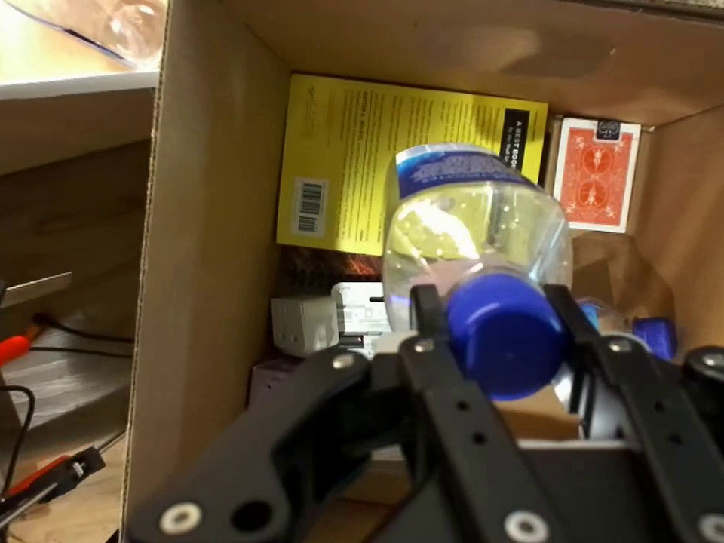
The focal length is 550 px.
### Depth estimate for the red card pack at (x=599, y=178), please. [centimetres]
47.2 centimetres

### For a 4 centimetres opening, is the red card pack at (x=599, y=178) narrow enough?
no

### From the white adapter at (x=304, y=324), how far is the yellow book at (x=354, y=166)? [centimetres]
13.6 centimetres

